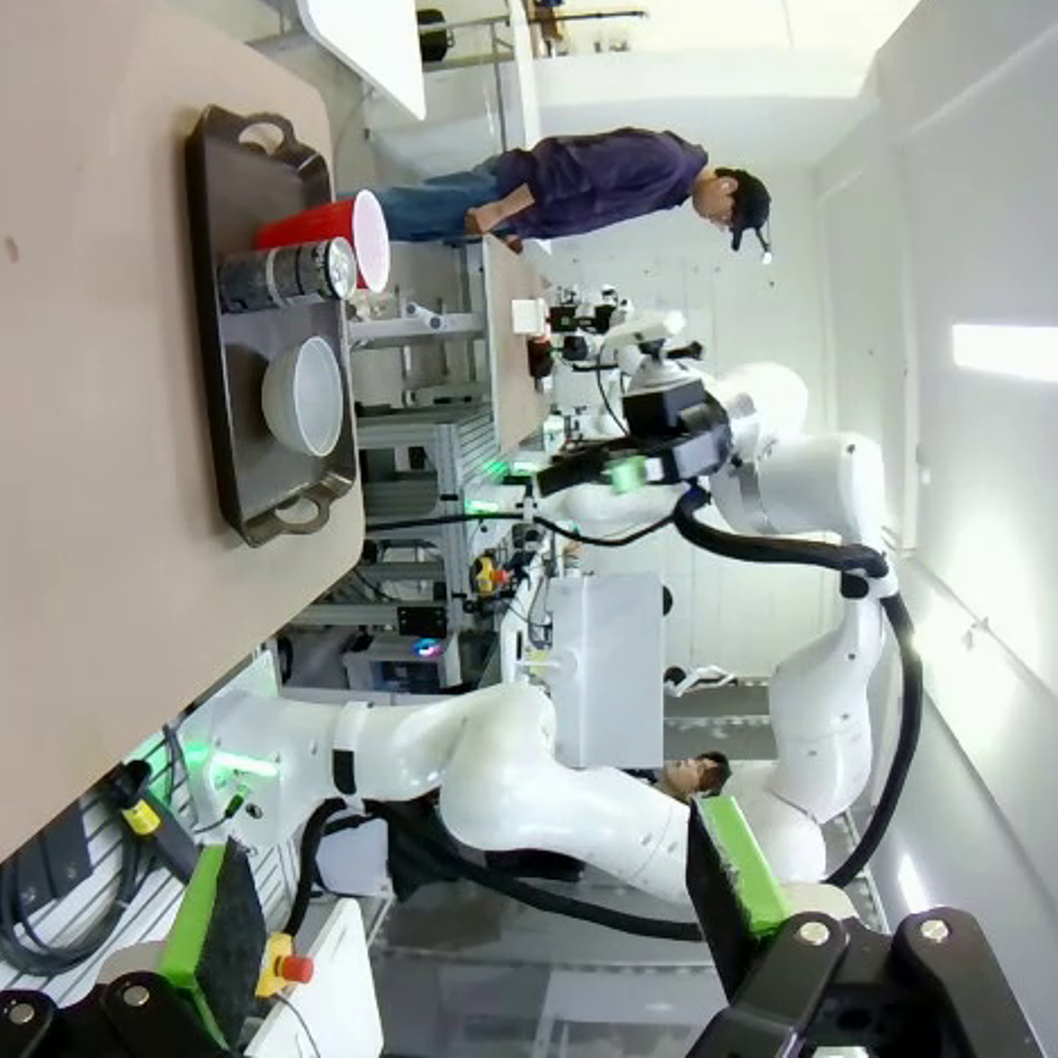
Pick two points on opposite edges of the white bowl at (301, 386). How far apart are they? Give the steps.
Real span ≈ 10.7 cm
Edge pixels: (302, 344), (302, 452)
Span in pixels = 452 - 344 = 108 px
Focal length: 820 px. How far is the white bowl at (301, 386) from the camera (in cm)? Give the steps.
Distance = focal length · real span / span in pixels = 820 · 10.7 / 108 = 81.2 cm
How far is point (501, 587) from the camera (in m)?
2.198
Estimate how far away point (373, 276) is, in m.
0.729
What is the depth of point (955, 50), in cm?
240.3
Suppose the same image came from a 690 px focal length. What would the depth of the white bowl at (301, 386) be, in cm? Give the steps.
Distance = focal length · real span / span in pixels = 690 · 10.7 / 108 = 68.4 cm
